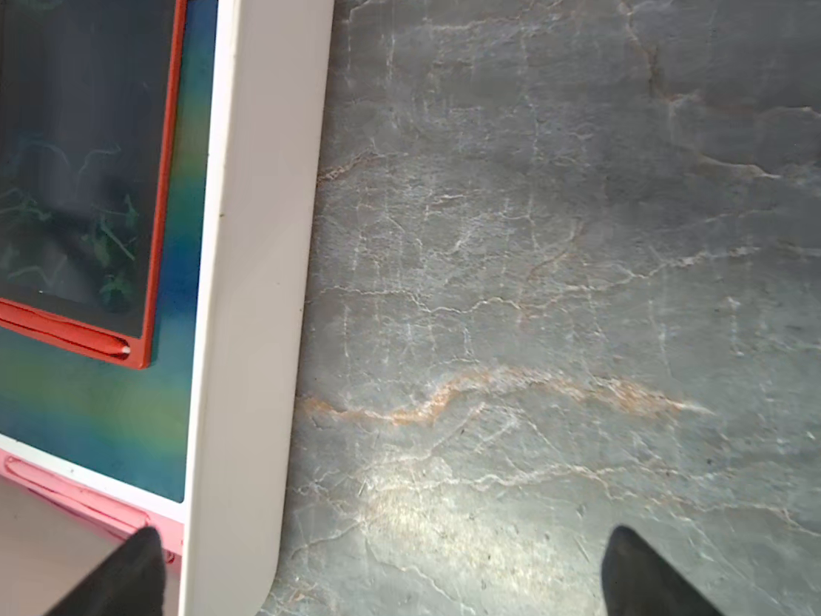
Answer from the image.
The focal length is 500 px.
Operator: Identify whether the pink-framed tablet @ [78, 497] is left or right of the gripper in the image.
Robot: left
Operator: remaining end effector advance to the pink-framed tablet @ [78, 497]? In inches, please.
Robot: 5.2
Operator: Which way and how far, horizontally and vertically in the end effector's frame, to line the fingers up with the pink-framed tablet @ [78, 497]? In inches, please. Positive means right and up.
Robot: (-6.6, -5.4)
